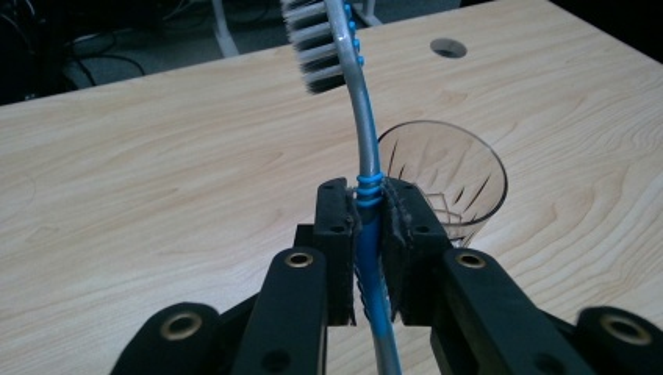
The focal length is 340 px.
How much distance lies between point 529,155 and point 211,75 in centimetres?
35.5

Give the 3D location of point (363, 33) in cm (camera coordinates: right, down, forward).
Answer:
(4.4, -21.3, 46.6)

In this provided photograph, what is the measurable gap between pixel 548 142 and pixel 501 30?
0.751 feet

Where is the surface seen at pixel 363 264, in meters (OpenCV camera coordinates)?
(0.009, 0.023, 0.101)

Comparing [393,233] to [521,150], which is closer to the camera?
[393,233]

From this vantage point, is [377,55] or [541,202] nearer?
[541,202]

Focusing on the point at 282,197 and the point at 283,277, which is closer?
the point at 283,277

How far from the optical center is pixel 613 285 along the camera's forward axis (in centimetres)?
26.2

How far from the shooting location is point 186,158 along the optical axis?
12.41 inches

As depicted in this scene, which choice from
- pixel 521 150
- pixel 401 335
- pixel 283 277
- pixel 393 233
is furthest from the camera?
pixel 521 150

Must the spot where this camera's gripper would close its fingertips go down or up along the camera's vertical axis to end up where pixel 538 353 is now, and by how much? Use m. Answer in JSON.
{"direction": "down", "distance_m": 0.017}

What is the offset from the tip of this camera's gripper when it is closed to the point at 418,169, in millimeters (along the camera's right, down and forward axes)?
(54, -21, 136)

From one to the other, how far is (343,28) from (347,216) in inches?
1.92

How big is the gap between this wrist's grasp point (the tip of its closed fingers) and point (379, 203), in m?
0.016

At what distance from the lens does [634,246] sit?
0.285 meters

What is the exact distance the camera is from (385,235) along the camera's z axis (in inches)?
3.71

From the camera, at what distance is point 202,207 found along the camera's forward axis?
28.5 cm

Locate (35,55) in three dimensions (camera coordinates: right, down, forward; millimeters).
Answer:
(-1057, -473, 1202)

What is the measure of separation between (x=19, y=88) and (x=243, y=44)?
2.826 ft

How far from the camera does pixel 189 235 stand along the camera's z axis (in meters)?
0.269

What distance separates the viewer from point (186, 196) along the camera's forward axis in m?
0.291

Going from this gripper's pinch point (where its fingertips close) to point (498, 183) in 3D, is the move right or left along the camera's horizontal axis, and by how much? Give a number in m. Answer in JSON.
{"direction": "right", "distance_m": 0.085}

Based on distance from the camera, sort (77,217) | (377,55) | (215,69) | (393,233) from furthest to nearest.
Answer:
(377,55), (215,69), (77,217), (393,233)

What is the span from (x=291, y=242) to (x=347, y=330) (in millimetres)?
78

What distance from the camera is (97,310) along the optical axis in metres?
0.231

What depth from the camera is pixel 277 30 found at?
170.2 cm

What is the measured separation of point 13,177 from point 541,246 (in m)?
0.454
